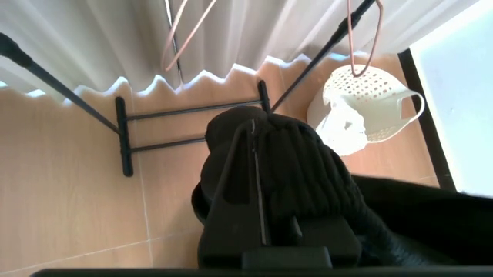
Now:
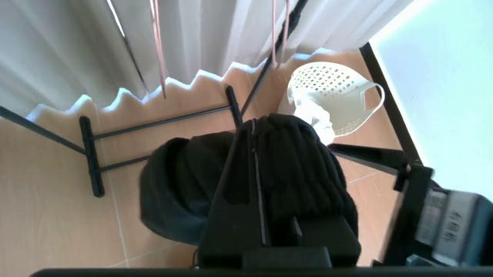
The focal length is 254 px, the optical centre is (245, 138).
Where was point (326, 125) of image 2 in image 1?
[359, 129]
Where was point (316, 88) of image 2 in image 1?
[349, 90]
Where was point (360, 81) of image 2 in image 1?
[398, 89]
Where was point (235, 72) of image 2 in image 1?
[268, 67]
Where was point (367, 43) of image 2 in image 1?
[407, 49]
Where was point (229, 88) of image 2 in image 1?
[261, 82]
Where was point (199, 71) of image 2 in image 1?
[234, 64]
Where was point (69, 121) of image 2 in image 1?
[106, 101]
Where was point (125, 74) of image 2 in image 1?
[164, 63]
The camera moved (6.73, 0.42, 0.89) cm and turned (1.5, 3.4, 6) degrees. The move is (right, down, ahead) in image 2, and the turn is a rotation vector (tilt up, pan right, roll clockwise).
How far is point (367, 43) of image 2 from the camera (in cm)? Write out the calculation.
In image 1: (407, 49)
Lens distortion: small
Corrected for the turn = (407, 49) rotated by (-1.5, -3.4, -6) degrees = (376, 44)
Disparity in x = 376 - 367 = 9 px, too small to triangulate
Estimated depth ≈ 165.3 cm
